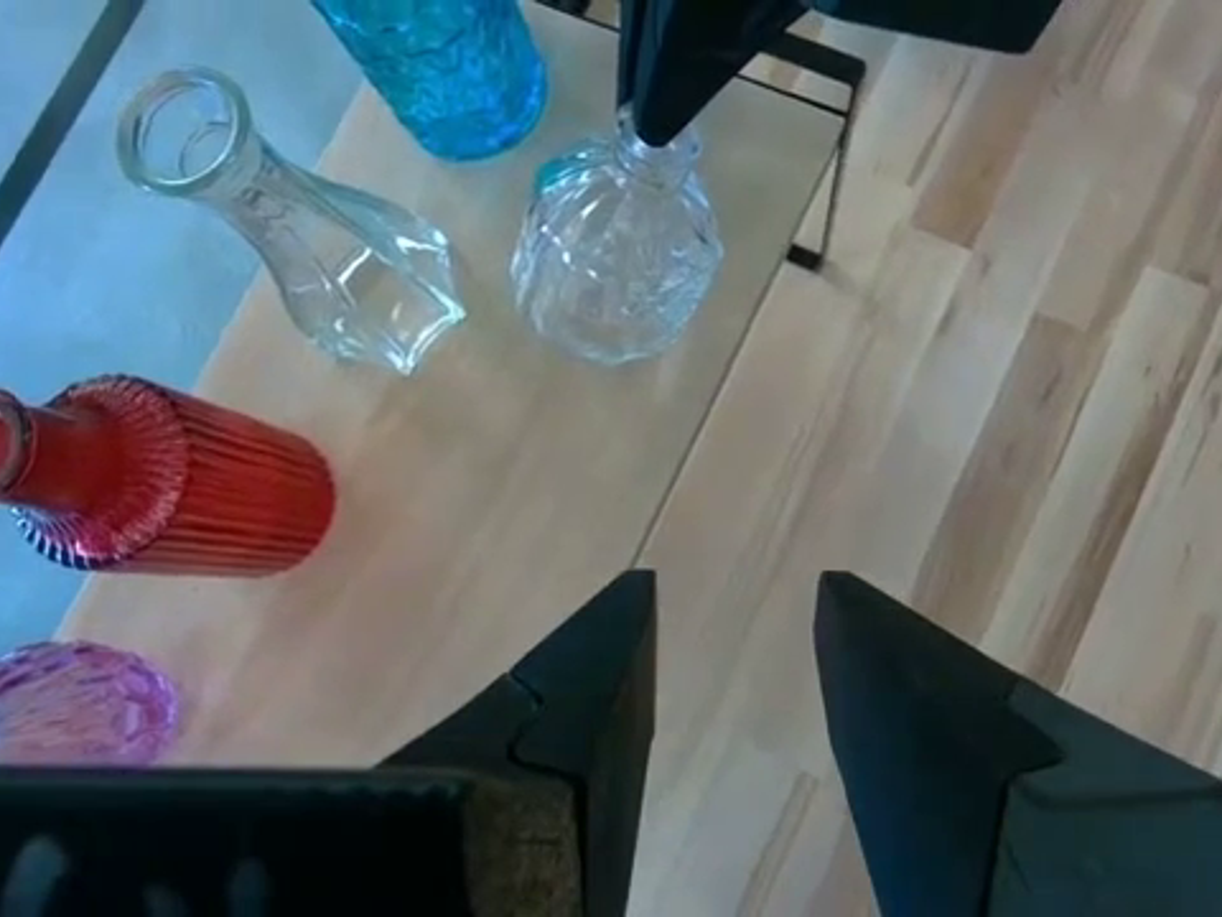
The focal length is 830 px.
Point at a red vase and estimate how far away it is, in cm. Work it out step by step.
Position in the image: (148, 482)
Edges: (123, 568), (131, 378)
Apparent span = sqrt((131 - 123)^2 + (568 - 378)^2) = 190 px
Actual span: about 5.6 cm
Depth = focal length * actual span / apparent span = 830 * 5.6 / 190 = 24.5 cm
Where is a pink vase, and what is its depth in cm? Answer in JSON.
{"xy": [70, 701], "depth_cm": 26.4}
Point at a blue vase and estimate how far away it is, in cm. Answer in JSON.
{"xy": [449, 59], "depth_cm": 28.3}
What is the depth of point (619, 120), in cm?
24.5
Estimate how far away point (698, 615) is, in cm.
44.6
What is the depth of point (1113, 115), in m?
0.467
